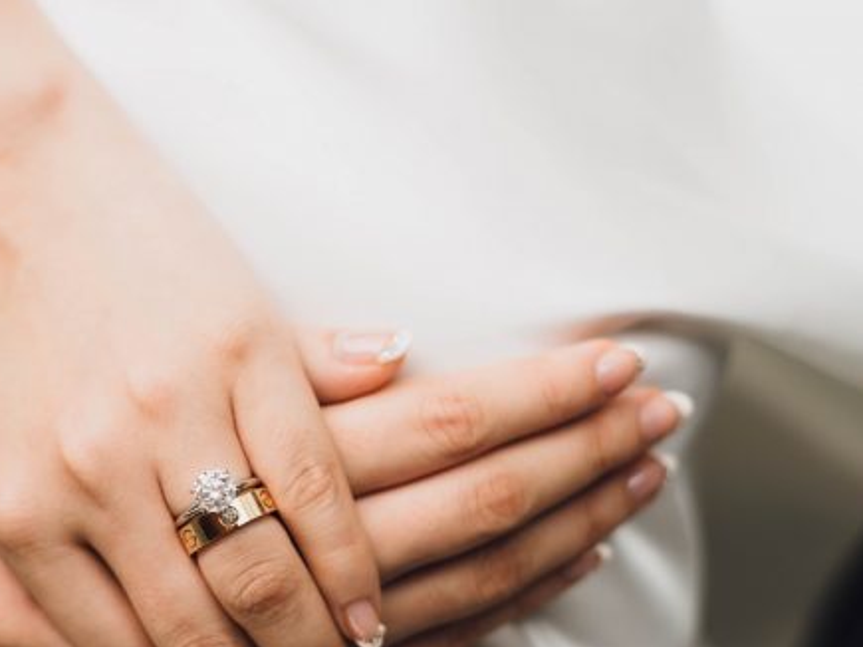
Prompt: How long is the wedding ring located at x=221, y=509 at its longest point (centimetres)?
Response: My estimate is 2.1 cm.

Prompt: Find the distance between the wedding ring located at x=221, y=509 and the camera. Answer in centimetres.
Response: I'd say 44.9 cm.

